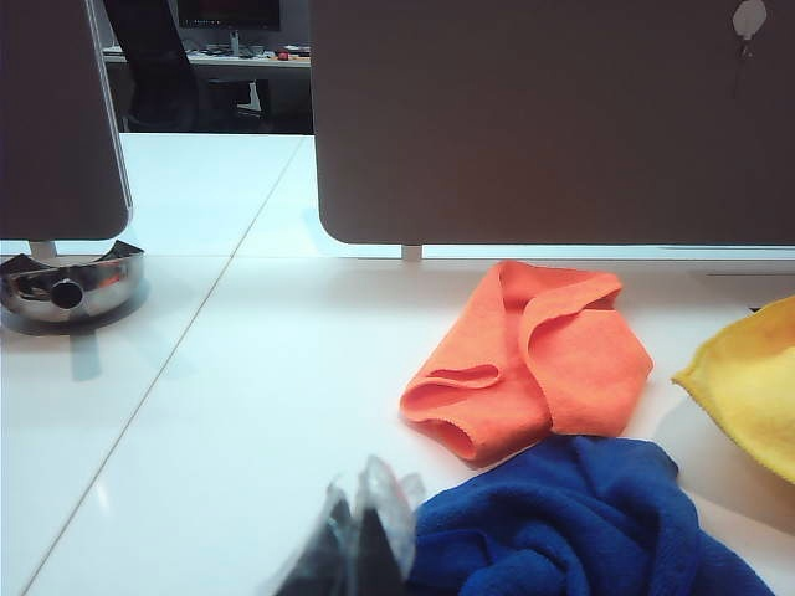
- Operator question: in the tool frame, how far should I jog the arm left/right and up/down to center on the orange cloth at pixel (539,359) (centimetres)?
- right 10.2 centimetres, then down 15.6 centimetres
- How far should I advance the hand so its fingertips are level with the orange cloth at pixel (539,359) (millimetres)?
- 271 millimetres
